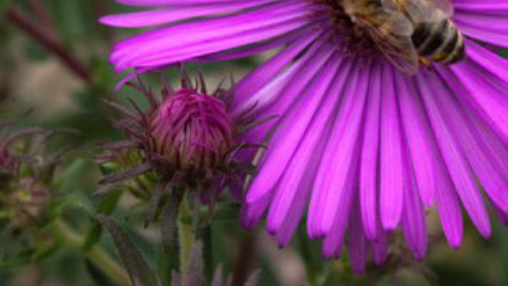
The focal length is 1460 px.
Measured across, the spiky flower bud at pixel <178, 144> comes to 1.4 centimetres.
The spiky flower bud at pixel <178, 144> appears at a camera distance of 12.9 centimetres.
